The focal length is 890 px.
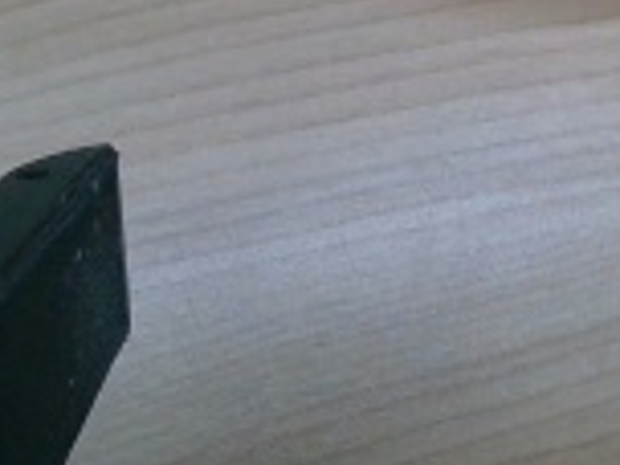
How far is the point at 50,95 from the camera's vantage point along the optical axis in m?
0.157

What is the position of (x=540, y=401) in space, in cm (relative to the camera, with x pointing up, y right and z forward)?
(-2.7, 3.7, 14.3)

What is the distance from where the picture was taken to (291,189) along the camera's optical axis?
0.506 feet

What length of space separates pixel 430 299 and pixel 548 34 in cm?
6.5

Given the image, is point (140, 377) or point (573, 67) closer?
point (140, 377)

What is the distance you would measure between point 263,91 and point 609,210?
0.220 feet

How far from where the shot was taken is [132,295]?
14.3cm

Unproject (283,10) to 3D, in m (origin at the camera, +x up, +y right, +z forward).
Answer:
(0.044, -0.005, 0.171)

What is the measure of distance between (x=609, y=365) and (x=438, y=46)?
68 mm

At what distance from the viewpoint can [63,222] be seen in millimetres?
83

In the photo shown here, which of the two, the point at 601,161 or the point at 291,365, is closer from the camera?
the point at 291,365

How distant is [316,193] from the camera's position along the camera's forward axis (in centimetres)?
15.5

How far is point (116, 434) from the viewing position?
0.134 m

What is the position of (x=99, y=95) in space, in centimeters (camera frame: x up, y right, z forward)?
(2.5, -3.7, 15.9)

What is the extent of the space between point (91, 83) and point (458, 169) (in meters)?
0.068

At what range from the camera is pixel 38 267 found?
7.7 centimetres

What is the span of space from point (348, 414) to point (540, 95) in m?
0.074

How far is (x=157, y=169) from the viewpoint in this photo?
153 mm

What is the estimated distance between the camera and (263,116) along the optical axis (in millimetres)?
160

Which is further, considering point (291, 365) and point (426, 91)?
point (426, 91)

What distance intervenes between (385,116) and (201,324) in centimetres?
5.2
